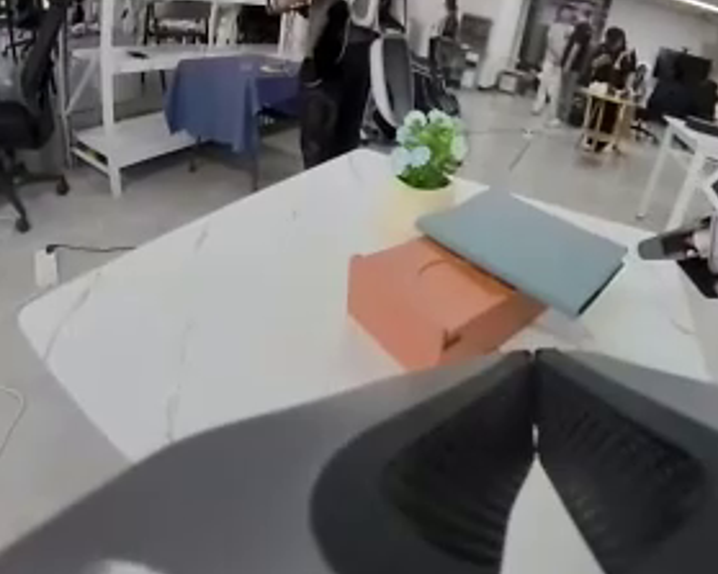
Find the depth of the notebook at (521, 248). 40.5 centimetres
From this vantage point, how far off is pixel (449, 341)? 34.4 centimetres
Give the 3D distance separating the orange box at (436, 299) and the notebook at (521, 248). 11.9 centimetres
Camera-wise, the orange box at (436, 299) or pixel (348, 68), which is closer? the orange box at (436, 299)
